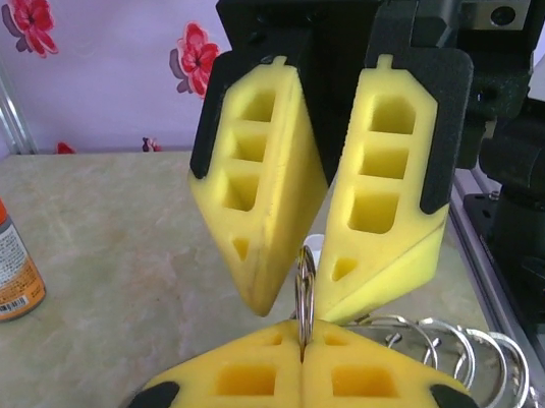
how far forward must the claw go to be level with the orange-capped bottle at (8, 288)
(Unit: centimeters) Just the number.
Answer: 18.6
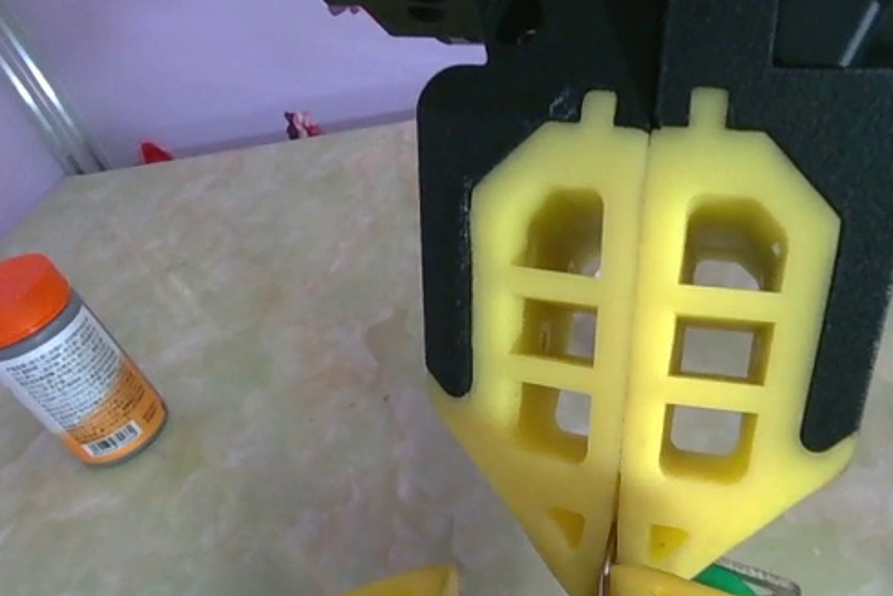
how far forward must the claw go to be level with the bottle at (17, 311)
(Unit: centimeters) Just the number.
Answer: 21.5
